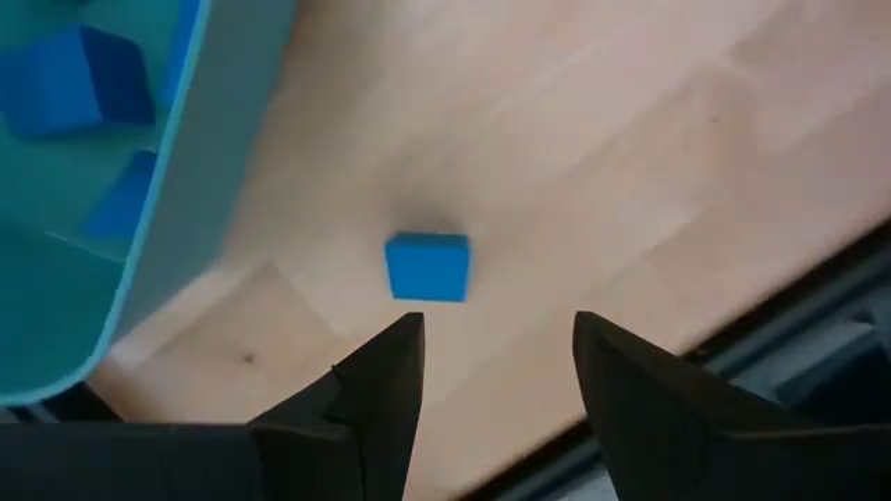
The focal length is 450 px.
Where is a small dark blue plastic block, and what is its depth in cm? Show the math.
Location: (113, 221)
Endpoints: (105, 237), (148, 151)
Size in pixels = √((148 − 105)² + (237 − 151)²) = 96 px
Physical size ≈ 4.3 cm
Depth = focal length × physical size ÷ size in pixels = 450 × 4.3 ÷ 96 = 20.2 cm
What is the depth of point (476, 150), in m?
0.197
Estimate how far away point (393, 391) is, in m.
0.075
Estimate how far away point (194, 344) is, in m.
0.213
